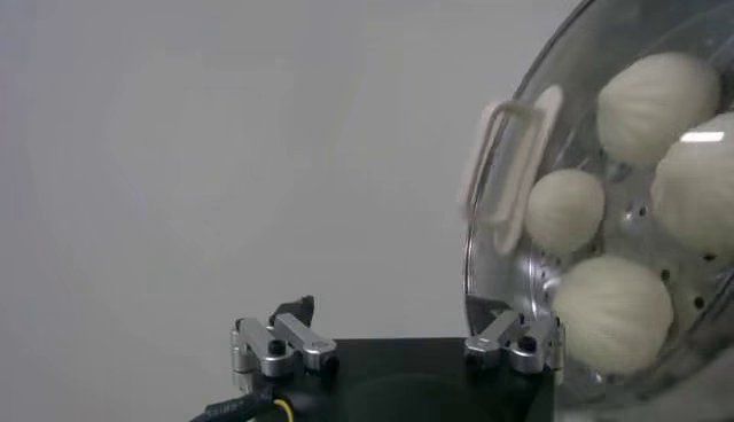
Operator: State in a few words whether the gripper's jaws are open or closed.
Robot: Open, spread wide apart
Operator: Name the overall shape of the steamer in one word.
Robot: Round
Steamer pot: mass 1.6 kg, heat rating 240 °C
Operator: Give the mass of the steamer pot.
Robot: 1.6 kg
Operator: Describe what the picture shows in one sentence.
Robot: A black and silver gripper is over a plain pale grey surface, next to a metal steamer with a white handle that holds several white buns.
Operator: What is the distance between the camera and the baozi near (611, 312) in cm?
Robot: I'd estimate 22.9 centimeters.
